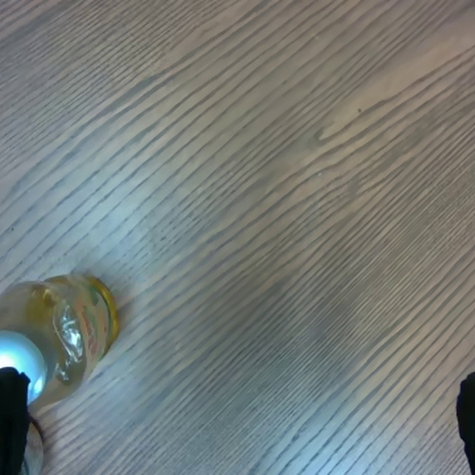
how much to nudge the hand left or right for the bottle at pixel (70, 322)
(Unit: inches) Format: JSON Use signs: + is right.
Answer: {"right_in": -3.8}
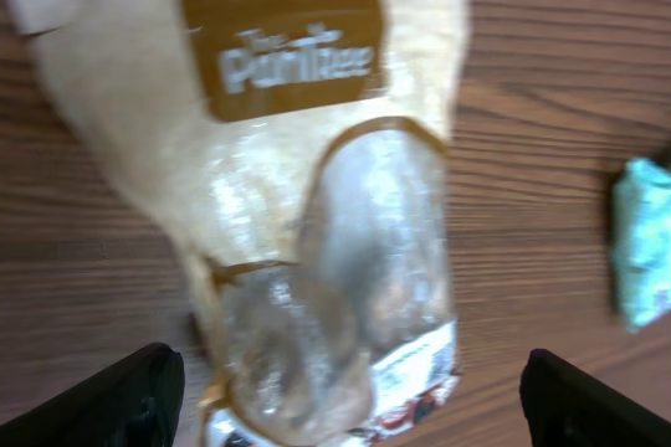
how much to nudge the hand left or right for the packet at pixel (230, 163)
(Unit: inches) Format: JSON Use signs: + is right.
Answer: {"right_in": -1.6}
